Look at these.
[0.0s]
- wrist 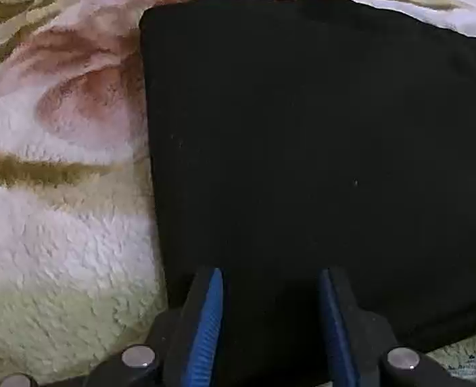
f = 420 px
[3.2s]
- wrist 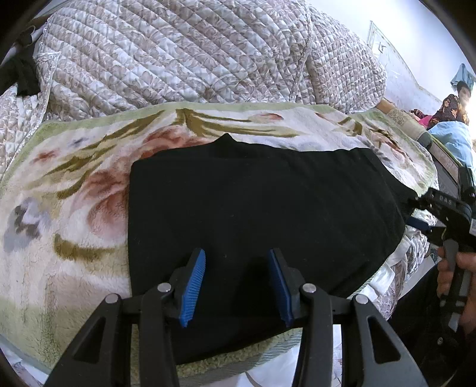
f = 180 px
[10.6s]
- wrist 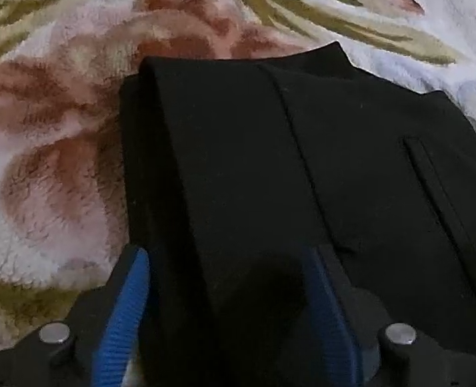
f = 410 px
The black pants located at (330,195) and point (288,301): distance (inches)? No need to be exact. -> 2 in
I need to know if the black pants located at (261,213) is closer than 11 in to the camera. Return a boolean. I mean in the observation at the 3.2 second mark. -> true
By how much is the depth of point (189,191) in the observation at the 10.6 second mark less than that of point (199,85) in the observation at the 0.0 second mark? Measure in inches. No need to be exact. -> 2 in
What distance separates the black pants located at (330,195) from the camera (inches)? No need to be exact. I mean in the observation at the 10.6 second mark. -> 6 in
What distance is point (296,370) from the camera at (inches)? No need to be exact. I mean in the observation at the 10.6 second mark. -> 4 in
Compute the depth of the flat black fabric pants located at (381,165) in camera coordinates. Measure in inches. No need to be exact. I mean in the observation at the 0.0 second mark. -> 6 in
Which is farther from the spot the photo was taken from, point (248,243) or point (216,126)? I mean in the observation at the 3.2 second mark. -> point (216,126)
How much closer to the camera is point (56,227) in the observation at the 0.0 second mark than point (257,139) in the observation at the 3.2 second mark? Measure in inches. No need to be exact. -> 6 in
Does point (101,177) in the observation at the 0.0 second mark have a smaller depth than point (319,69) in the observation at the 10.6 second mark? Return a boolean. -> true
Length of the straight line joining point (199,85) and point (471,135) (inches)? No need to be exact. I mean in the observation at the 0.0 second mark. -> 5 in
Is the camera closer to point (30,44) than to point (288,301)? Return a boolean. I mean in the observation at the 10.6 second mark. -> false
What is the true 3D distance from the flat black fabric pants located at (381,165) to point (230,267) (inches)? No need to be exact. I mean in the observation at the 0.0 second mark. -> 3 in
